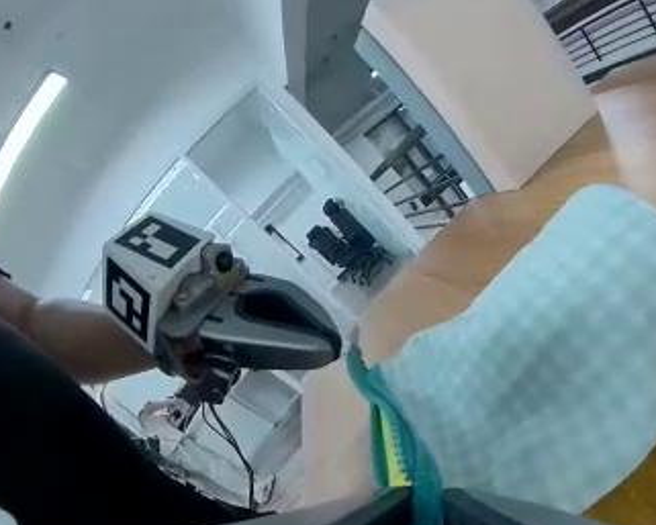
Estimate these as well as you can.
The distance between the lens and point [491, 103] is 0.37m.
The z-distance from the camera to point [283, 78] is 2.81m.
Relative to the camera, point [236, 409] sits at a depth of 3.04m.
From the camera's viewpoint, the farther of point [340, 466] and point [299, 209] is point [299, 209].
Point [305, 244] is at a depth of 5.25m.
